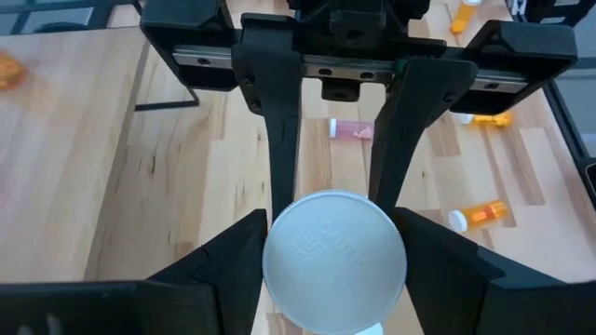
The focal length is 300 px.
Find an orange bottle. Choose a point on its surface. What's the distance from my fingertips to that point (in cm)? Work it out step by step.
Where the fingertips would meet: at (329, 223), depth ≈ 11.0 cm
Orange bottle: at (13, 71), depth ≈ 31.1 cm
Ahead = object depth - fingertip depth = 31.1 - 11.0 = 20.1 cm
Right of the fingertips ≈ -30.9 cm
Down from the fingertips ≈ -12.2 cm
Distance = √(ahead² + right² + down²) = √(20.1² + (-30.9)² + (-12.2)²) = 38.8 cm
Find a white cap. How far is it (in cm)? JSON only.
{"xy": [333, 252], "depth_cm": 9.7}
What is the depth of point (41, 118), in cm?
29.7
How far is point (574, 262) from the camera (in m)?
0.35
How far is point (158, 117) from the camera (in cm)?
47.3
